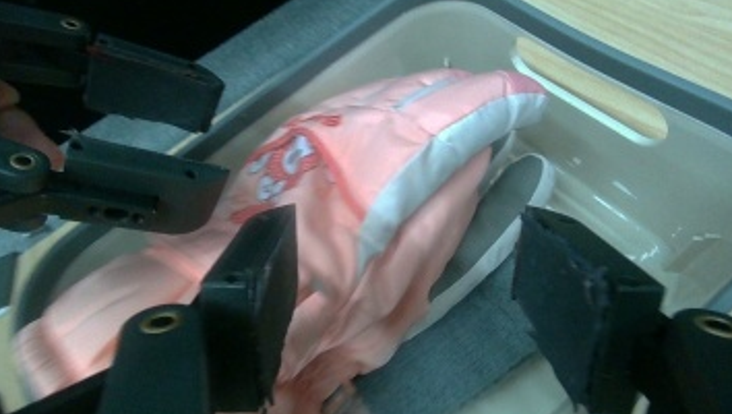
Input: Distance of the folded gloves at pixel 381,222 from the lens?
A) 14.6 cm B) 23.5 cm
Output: A
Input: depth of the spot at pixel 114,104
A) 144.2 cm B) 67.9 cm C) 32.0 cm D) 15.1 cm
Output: D
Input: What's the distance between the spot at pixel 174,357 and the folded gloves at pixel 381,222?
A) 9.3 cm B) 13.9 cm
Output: A
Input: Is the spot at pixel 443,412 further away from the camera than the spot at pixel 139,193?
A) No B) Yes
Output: B
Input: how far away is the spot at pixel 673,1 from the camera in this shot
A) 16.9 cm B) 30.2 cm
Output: B
